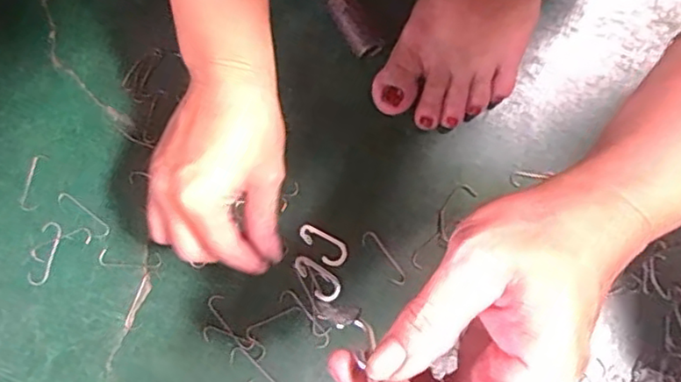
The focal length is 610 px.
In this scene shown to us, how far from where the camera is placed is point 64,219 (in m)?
0.400

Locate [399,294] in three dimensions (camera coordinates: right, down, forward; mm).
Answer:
(39, 71, 431)

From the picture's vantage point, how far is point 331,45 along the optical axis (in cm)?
45.6

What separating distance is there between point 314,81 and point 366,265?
0.139 meters

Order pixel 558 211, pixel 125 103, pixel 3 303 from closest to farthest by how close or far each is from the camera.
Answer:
pixel 558 211 → pixel 3 303 → pixel 125 103

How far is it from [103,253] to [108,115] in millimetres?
100

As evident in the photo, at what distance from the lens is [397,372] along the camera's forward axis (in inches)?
9.02

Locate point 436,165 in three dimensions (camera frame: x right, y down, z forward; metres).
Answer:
(0.068, -0.019, 0.458)

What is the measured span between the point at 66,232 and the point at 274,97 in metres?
0.185

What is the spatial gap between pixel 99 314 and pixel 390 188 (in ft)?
0.719

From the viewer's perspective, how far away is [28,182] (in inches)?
15.83

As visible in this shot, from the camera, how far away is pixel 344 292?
0.425 metres

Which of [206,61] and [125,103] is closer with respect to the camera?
[206,61]

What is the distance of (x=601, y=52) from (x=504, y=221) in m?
0.323

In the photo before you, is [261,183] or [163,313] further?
[163,313]

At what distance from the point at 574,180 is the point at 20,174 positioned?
0.347m

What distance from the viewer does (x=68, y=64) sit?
1.398 ft

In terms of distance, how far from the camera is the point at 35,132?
0.410 meters

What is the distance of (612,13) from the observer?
1.659 ft

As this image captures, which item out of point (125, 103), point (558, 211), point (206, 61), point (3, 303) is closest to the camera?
point (558, 211)

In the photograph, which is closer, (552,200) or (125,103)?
(552,200)

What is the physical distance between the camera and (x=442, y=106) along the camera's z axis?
1.485 feet

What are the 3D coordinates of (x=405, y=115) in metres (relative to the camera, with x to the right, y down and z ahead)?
(0.046, -0.055, 0.455)
